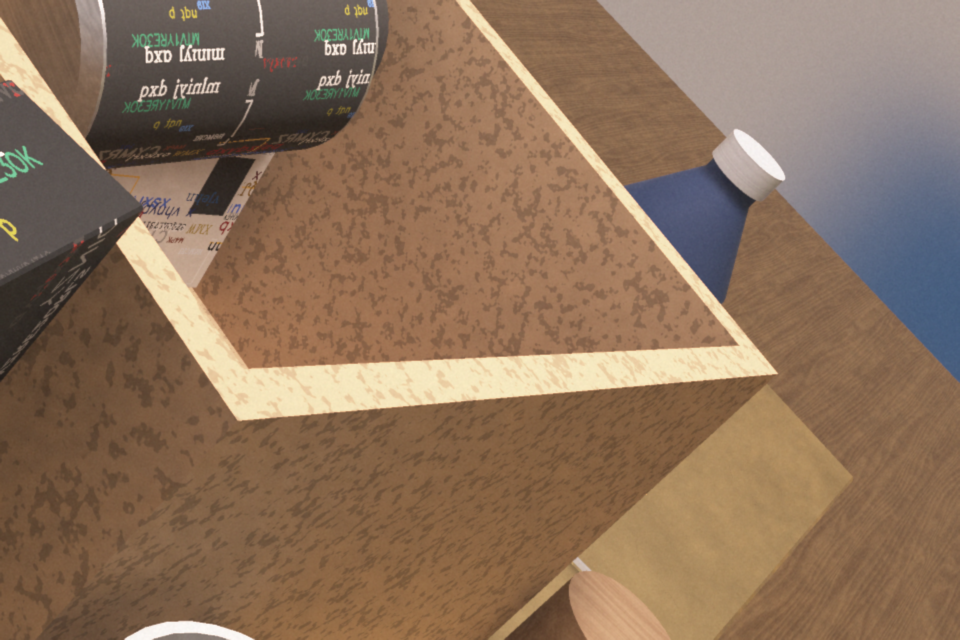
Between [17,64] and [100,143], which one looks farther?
[100,143]

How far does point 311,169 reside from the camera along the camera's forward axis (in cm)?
69.7

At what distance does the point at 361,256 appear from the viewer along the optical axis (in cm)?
68.6

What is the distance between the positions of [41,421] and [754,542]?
0.631m

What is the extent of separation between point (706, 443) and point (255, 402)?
672 mm

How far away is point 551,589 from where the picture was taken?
764 millimetres

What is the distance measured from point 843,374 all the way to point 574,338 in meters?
3.674

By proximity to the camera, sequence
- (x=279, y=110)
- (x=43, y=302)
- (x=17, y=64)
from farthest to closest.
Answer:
1. (x=279, y=110)
2. (x=17, y=64)
3. (x=43, y=302)

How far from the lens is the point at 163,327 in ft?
1.194

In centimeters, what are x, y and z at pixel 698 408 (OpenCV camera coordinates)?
(7.2, 2.9, 58.3)

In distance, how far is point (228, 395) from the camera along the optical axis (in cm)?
35.8

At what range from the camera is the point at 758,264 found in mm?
4379

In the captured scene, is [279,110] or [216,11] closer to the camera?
[216,11]

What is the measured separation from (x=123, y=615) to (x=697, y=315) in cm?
27.1

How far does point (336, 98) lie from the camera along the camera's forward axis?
51.8 centimetres

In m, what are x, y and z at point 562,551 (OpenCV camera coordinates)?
(0.030, 0.083, 0.630)

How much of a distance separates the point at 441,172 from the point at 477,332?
0.205 ft

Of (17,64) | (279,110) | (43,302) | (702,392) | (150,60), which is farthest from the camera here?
(702,392)

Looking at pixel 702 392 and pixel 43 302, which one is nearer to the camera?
pixel 43 302

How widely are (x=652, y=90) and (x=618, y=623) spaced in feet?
14.108

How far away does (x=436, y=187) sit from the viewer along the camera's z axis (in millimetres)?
668

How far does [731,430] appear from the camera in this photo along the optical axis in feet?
3.451

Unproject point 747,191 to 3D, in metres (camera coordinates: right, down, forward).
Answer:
(0.113, -0.054, 0.740)
